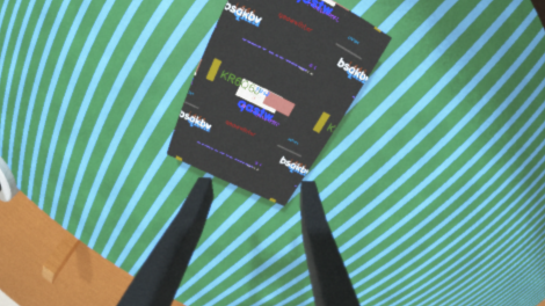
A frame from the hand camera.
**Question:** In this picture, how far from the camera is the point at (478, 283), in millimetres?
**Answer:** It's 400 millimetres away.

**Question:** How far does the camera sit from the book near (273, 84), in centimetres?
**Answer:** Around 23.0 centimetres.

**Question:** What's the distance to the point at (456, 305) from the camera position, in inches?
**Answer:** Roughly 17.1 inches from the viewpoint.

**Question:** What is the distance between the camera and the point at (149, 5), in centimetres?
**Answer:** About 22.3 centimetres.

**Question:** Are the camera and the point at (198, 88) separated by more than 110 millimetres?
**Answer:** Yes.

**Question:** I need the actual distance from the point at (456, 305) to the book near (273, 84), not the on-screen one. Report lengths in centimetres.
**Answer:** I get 57.2 centimetres.

